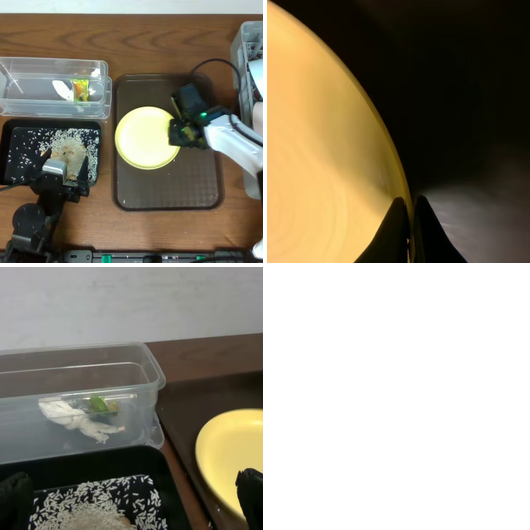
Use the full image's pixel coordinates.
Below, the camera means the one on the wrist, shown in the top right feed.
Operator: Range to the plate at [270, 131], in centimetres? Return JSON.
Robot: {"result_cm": 11.5}
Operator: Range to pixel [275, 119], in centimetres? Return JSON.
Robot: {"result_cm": 11.3}
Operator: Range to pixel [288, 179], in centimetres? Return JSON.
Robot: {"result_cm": 11.9}
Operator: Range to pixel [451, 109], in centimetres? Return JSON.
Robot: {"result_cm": 9.6}
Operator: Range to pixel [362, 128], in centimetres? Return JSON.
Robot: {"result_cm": 10.2}
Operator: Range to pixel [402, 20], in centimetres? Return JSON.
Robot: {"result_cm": 9.2}
